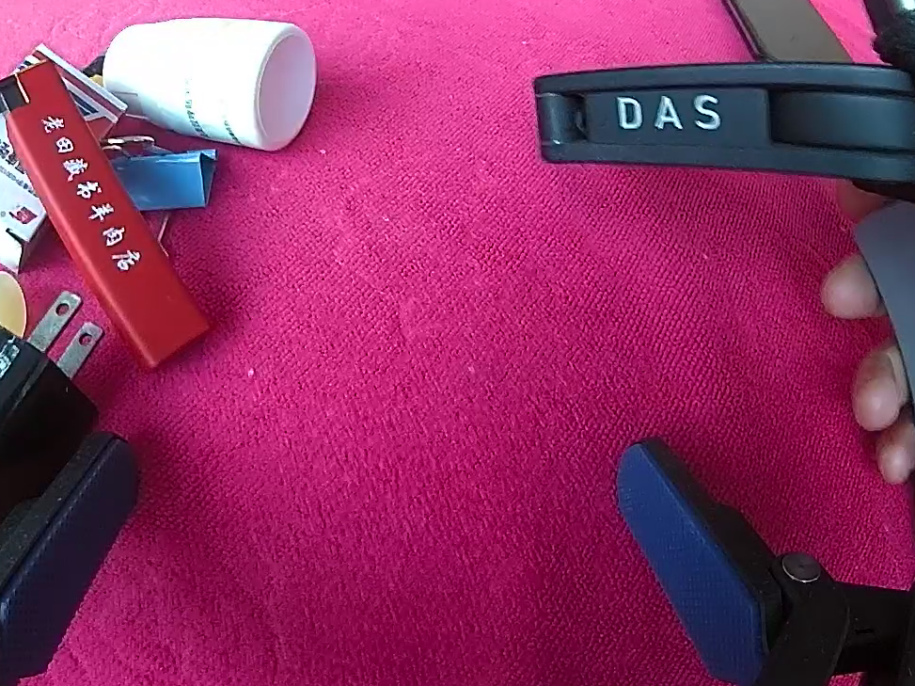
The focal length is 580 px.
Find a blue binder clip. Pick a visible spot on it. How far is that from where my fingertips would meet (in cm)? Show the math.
Where the fingertips would meet: pixel (373, 437), depth ≈ 13.1 cm
Blue binder clip: pixel (165, 180), depth ≈ 14.6 cm
Forward = object depth - fingertip depth = 14.6 - 13.1 = 1.5 cm
Right of the fingertips ≈ -5.6 cm
Down from the fingertips ≈ -6.3 cm
Straight-line distance = sqrt(forward^2 + right^2 + down^2) = sqrt(1.5^2 + (-5.6)^2 + (-6.3)^2) = 8.6 cm
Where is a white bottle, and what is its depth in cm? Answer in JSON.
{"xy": [216, 81], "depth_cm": 14.3}
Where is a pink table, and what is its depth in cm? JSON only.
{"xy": [433, 330], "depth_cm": 13.4}
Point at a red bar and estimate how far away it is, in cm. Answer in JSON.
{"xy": [99, 217], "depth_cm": 11.7}
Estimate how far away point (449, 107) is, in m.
0.184
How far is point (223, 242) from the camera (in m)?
0.149
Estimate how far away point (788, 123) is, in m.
0.080
